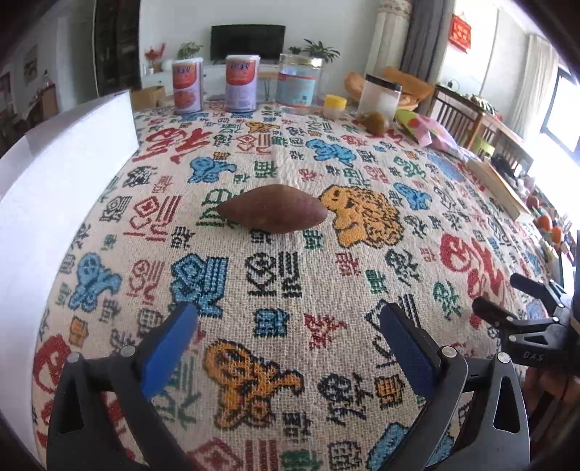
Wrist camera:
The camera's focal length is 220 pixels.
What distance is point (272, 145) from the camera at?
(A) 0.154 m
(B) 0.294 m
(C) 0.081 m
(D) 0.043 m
(B) 0.294 m
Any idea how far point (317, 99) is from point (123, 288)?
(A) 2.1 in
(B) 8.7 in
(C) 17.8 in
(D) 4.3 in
(C) 17.8 in
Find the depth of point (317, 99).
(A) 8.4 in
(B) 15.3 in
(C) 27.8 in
(B) 15.3 in
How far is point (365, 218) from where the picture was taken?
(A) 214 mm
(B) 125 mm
(A) 214 mm
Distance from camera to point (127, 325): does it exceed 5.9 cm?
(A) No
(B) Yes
(B) Yes
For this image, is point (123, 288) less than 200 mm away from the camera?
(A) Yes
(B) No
(A) Yes
